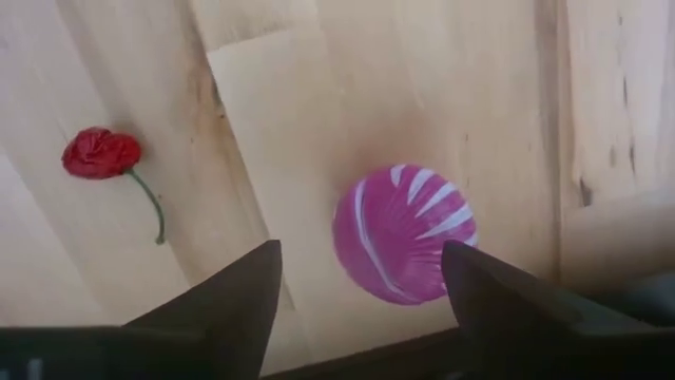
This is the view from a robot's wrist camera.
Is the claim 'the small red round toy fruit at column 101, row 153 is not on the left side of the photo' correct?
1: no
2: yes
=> 1
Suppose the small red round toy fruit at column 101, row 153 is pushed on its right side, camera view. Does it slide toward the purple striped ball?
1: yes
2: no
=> 2
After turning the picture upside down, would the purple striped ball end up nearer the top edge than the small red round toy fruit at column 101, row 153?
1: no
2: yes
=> 2
